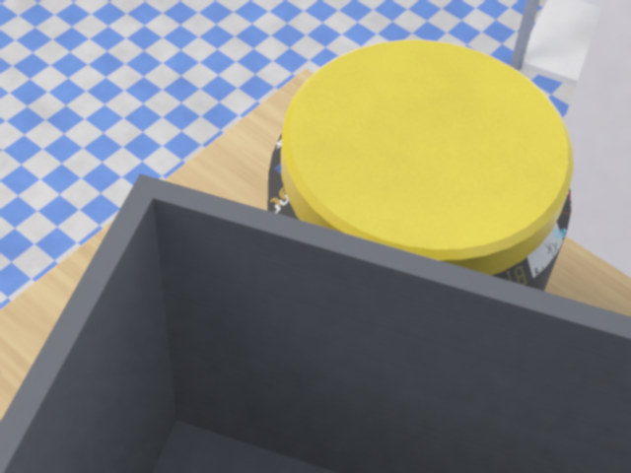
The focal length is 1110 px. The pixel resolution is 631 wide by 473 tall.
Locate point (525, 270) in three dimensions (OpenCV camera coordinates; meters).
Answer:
(0.058, 0.009, 0.307)

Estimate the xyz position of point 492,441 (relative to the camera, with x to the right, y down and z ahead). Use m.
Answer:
(0.050, 0.058, 0.313)

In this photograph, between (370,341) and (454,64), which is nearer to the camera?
(370,341)

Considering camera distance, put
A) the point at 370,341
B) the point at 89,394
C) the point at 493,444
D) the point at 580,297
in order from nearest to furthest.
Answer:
the point at 89,394
the point at 370,341
the point at 493,444
the point at 580,297

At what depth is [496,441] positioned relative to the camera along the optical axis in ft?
1.025

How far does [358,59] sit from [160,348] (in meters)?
0.102

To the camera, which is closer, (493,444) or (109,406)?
(109,406)

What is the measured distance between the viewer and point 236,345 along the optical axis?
31.7 cm

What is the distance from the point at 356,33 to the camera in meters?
1.796

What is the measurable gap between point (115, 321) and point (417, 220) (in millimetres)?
82

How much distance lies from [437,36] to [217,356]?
1534 millimetres

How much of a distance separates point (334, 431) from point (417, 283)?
88 millimetres

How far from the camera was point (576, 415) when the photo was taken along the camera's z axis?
289 mm

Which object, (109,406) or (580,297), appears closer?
(109,406)

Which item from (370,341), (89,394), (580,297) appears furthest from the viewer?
(580,297)

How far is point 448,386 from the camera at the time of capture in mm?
298

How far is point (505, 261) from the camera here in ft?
0.974

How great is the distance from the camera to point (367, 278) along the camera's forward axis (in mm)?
272

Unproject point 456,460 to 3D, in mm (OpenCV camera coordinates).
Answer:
(42, 66, 328)

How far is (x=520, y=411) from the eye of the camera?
0.296 meters

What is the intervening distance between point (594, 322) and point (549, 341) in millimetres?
13

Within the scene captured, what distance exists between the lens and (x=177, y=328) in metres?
0.321

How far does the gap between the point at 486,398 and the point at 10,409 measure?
12.5 cm
